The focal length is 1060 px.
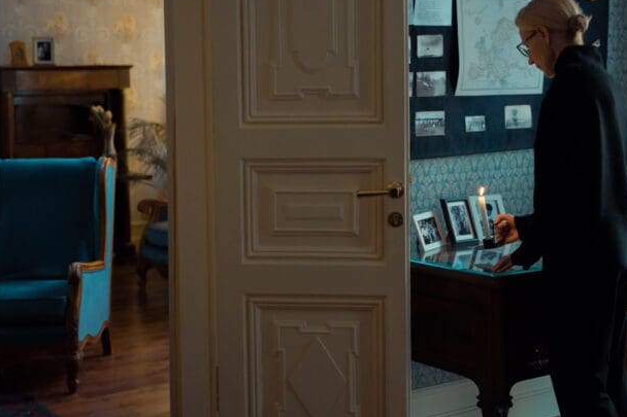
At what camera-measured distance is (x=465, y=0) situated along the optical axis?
400cm

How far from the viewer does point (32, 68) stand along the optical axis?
759cm

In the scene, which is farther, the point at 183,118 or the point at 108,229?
the point at 108,229

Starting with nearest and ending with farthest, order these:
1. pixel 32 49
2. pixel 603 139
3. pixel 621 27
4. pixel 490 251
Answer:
pixel 603 139 < pixel 490 251 < pixel 621 27 < pixel 32 49

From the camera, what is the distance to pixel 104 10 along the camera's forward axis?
8.20 meters

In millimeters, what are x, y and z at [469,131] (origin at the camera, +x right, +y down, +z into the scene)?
(610, -302, 4111)

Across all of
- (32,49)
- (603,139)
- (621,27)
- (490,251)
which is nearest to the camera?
(603,139)

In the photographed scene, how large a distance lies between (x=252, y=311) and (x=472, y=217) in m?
1.04

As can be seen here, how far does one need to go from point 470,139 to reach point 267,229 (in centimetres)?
111

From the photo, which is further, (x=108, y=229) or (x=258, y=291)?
(x=108, y=229)

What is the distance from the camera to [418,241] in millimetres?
3871

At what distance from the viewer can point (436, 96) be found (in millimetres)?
4009

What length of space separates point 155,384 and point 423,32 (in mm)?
2185

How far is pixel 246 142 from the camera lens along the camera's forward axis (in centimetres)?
334

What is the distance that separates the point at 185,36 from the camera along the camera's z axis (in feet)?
11.2

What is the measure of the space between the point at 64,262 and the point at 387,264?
8.22 feet

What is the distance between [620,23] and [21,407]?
3.12 metres

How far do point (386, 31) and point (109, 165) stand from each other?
2.46 m

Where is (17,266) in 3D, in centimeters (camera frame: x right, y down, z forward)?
(-149, 29, 534)

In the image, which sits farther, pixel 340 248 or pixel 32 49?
pixel 32 49

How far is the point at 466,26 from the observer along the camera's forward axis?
4.01 m

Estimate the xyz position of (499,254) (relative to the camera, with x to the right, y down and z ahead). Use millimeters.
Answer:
(652, 163, 3700)

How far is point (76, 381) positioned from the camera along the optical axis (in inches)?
195
